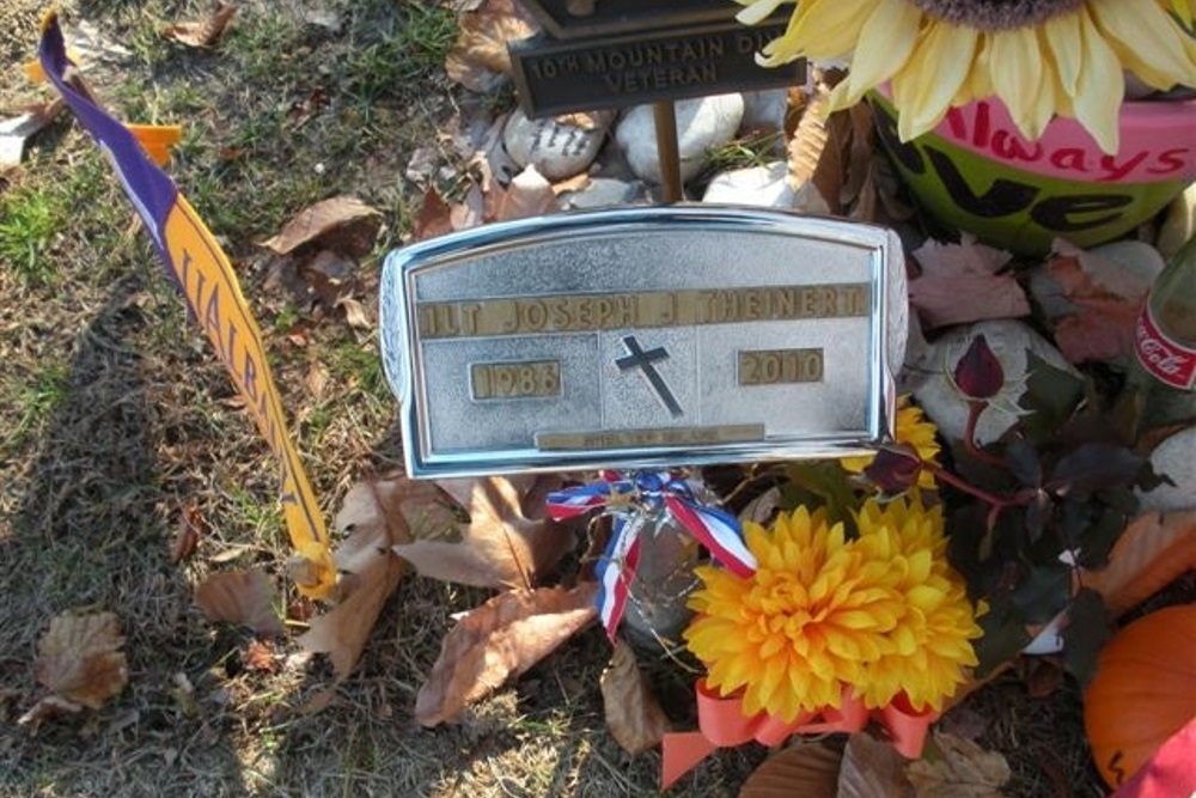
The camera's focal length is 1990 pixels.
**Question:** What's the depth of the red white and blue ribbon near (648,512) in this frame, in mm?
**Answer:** Depth: 792 millimetres.

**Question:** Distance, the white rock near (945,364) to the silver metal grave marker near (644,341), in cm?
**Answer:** Just about 22.2 centimetres.

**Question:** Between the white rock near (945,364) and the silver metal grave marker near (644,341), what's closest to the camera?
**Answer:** Going with the silver metal grave marker.

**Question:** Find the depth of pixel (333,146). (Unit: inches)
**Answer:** Roughly 43.2 inches from the viewpoint.

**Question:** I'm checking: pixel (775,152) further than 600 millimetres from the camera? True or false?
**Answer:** true

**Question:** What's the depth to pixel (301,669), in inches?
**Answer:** Around 37.7 inches.

